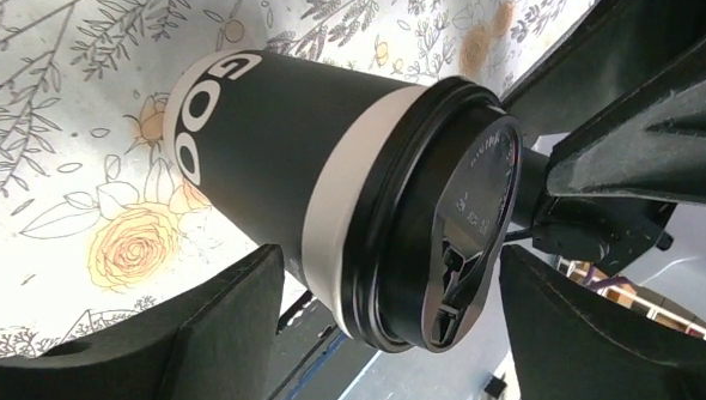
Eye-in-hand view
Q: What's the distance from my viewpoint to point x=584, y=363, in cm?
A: 8.0
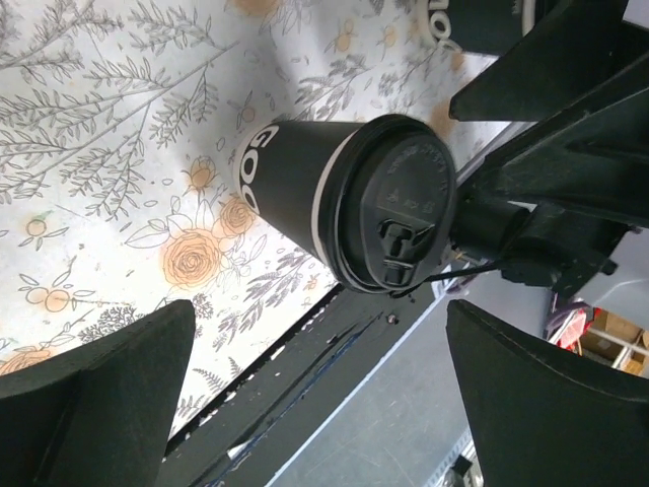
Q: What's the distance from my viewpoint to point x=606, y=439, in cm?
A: 6.4
